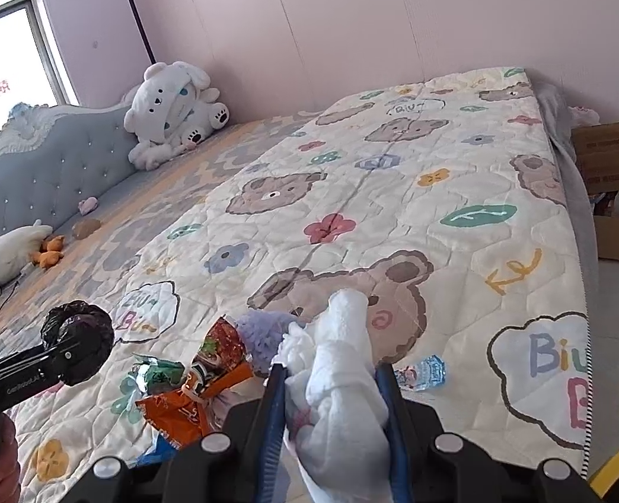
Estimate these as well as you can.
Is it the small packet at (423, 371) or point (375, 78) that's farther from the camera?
Point (375, 78) lies farther out.
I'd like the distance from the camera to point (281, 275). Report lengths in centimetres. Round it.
It's about 50 centimetres away.
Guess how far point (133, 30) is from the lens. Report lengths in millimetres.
It's about 2036 millimetres away.
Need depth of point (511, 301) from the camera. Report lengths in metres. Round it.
Somewhere near 0.32 metres.
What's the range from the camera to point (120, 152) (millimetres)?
Roughly 1970 millimetres.
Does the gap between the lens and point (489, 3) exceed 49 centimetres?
yes
